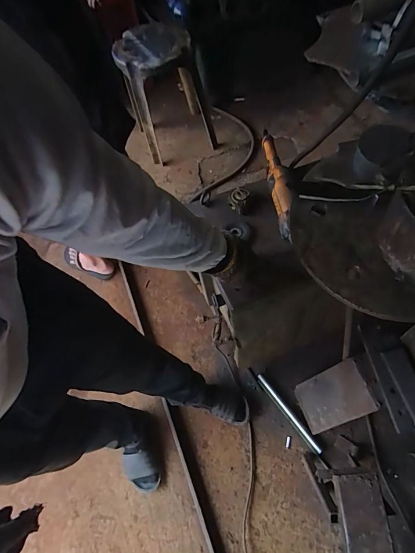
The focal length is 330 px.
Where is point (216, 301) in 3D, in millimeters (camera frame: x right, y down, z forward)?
(36, 83, 1021)

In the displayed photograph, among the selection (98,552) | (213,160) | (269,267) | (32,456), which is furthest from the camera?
(213,160)

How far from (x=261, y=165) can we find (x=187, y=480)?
4.579 feet

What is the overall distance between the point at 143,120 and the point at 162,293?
30.96 inches

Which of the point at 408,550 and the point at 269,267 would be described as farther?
the point at 408,550

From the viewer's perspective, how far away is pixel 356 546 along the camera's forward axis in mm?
634

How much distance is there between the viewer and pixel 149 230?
403 mm

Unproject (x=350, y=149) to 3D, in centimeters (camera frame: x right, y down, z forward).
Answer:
(19.0, -16.4, 42.7)

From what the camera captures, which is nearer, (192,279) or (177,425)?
(177,425)

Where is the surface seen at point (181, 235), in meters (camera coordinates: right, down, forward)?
(-0.031, -0.052, 0.457)

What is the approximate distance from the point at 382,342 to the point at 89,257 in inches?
44.07

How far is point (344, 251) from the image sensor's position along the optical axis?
35.7 cm

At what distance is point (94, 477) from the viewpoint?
1.101 m

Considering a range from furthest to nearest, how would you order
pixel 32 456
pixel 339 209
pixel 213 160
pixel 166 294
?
pixel 213 160 → pixel 166 294 → pixel 32 456 → pixel 339 209

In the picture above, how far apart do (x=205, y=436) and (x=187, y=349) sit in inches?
12.28

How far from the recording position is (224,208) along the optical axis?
85.6 cm

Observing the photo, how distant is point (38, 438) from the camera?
568mm

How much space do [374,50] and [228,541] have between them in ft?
4.147

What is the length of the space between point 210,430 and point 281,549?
39.7 cm

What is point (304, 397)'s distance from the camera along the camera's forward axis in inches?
38.84

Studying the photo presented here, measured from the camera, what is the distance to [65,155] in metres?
0.231

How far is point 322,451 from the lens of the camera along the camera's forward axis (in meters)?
0.997

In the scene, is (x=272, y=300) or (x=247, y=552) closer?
(x=272, y=300)
